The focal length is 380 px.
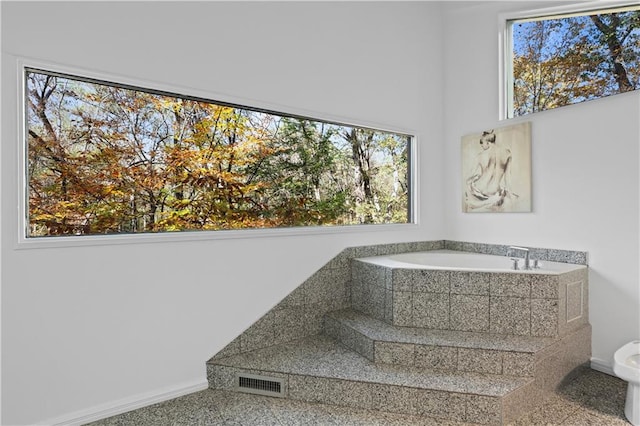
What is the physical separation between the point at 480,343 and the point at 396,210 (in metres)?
1.63

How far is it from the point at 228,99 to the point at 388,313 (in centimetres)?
190

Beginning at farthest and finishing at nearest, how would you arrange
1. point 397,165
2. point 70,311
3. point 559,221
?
1. point 397,165
2. point 559,221
3. point 70,311

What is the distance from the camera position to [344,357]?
256cm

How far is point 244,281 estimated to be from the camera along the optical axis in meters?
2.68

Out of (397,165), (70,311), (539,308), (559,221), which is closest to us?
(70,311)

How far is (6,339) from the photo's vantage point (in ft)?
6.19

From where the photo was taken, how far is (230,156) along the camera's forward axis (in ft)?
8.92

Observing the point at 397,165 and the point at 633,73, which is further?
the point at 397,165

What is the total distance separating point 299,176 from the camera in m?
3.11

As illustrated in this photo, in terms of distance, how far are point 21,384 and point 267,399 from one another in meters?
1.29

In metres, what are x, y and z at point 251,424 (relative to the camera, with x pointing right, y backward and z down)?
(-0.37, -2.05, 1.15)

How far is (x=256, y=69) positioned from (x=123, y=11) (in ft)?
2.88

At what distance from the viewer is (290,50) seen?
289cm

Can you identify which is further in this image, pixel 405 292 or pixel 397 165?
pixel 397 165

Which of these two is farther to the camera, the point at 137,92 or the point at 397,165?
the point at 397,165

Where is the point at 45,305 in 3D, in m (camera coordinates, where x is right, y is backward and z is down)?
(-1.44, -1.98, 0.49)

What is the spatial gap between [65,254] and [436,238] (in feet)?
10.4

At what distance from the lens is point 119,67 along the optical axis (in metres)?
2.19

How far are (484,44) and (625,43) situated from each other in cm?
111

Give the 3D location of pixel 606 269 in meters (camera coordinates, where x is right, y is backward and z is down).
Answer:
(2.05, -2.70, 0.41)

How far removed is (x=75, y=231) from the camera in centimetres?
212

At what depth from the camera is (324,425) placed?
2.03 m
